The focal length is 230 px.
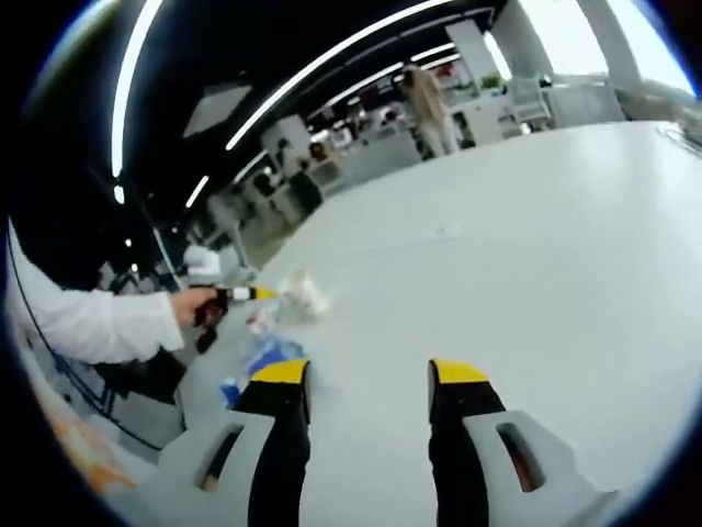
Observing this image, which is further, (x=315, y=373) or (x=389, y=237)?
(x=389, y=237)

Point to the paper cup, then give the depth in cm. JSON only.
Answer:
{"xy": [303, 294], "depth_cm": 40.9}

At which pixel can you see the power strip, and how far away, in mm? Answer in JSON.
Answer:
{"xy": [444, 234], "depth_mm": 444}

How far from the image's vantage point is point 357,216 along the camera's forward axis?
77.0cm

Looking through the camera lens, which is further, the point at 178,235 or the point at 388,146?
the point at 178,235

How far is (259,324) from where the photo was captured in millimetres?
442

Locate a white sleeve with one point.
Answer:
[93, 327]

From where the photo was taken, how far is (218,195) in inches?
168.95

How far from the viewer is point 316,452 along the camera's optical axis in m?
0.21

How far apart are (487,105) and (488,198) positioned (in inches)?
107.45

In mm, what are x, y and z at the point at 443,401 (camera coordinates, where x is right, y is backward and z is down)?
(29, -69, 52)

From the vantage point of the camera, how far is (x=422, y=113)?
2.16 metres

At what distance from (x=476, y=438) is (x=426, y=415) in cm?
19.6

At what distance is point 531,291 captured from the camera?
0.24 metres

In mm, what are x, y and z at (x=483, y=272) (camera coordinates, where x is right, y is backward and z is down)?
(179, -316, 23)

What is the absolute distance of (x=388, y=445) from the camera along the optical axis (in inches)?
7.37

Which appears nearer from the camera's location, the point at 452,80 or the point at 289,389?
the point at 289,389

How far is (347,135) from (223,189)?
3.02m

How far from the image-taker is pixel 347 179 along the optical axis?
1.24 metres

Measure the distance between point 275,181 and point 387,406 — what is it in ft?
16.34

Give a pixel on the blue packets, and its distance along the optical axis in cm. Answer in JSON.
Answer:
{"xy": [263, 356], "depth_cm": 37.7}
